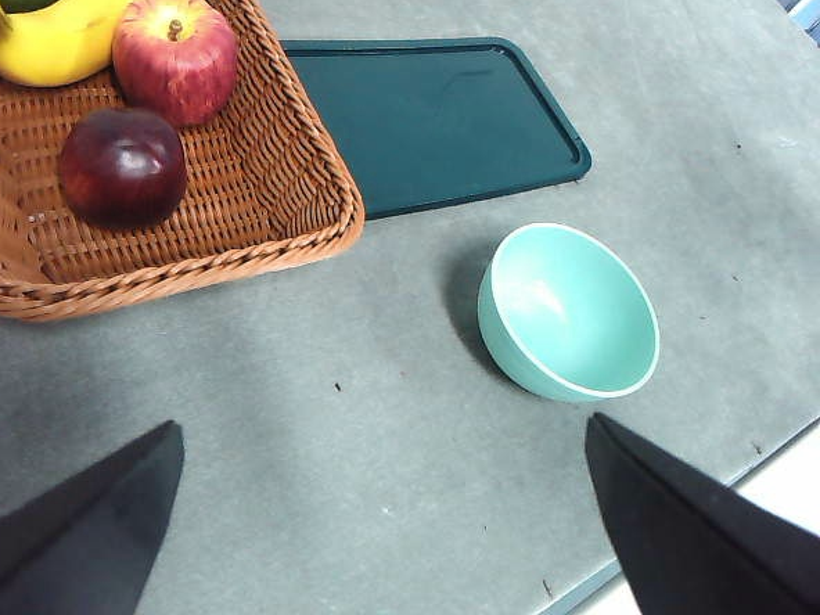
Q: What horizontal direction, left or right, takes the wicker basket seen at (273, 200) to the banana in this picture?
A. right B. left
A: B.
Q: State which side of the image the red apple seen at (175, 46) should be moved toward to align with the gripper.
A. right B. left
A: A.
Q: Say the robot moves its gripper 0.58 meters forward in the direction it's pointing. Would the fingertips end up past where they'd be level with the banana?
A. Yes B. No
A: A.
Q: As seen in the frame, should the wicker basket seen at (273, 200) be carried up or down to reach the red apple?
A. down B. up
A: B.
